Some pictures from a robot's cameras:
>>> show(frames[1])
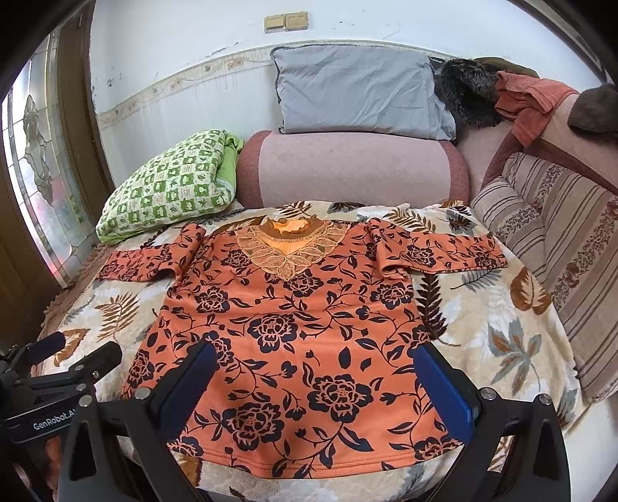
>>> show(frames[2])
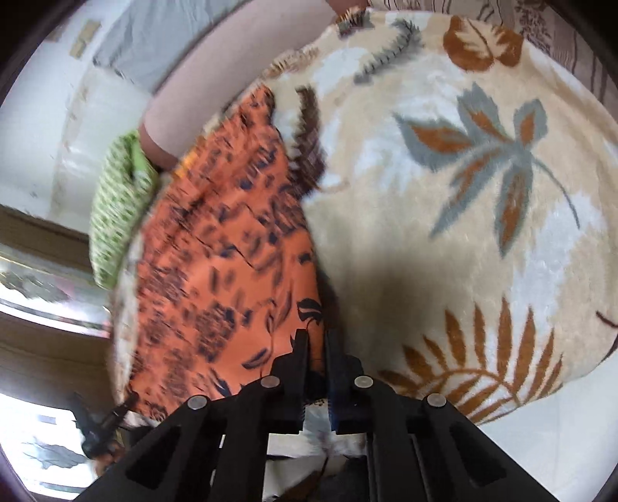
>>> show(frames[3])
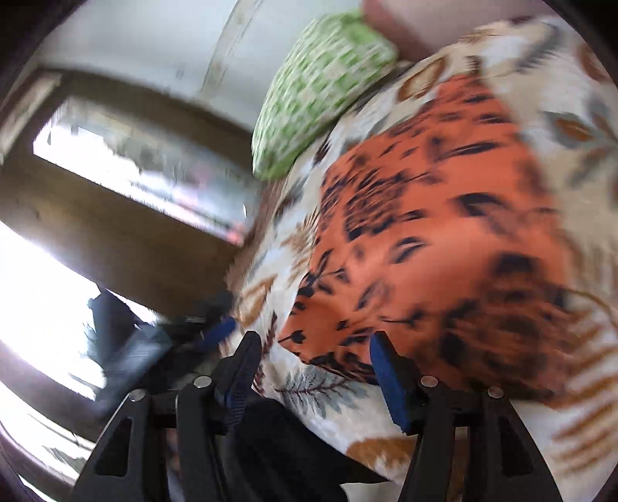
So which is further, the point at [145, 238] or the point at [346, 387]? The point at [145, 238]
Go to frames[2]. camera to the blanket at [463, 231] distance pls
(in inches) 5.0 inches
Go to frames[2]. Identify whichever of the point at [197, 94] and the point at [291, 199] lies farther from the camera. The point at [197, 94]
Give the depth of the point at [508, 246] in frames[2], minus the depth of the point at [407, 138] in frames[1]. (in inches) -22.7 inches
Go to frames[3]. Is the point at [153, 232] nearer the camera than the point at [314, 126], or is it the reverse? The point at [314, 126]
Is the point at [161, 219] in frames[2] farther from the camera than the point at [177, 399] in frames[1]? Yes
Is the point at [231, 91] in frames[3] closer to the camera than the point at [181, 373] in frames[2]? No
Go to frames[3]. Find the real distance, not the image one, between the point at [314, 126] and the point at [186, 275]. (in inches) 31.0 inches
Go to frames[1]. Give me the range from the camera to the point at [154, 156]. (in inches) 35.7 inches
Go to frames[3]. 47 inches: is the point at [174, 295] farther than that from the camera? No
